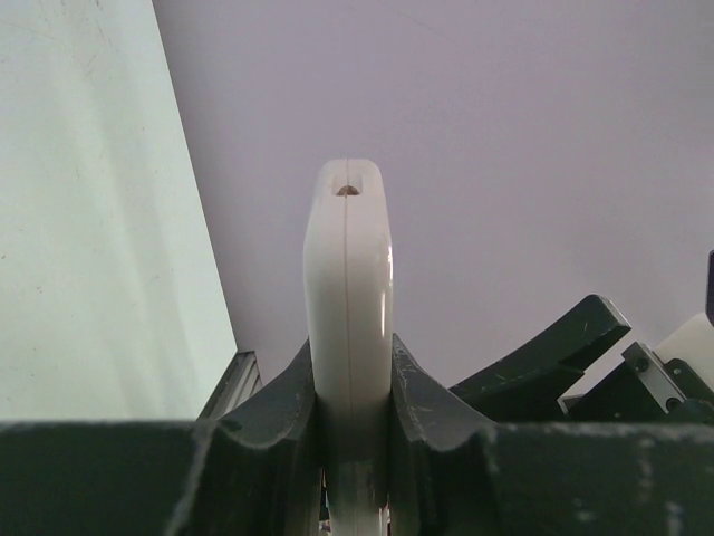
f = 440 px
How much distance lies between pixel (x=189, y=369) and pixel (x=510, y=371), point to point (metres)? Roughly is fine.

0.42

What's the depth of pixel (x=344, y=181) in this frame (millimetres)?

98

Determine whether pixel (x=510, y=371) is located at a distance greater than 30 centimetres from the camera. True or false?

False

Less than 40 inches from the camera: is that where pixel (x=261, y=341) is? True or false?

True

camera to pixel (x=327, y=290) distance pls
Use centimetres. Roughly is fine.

8

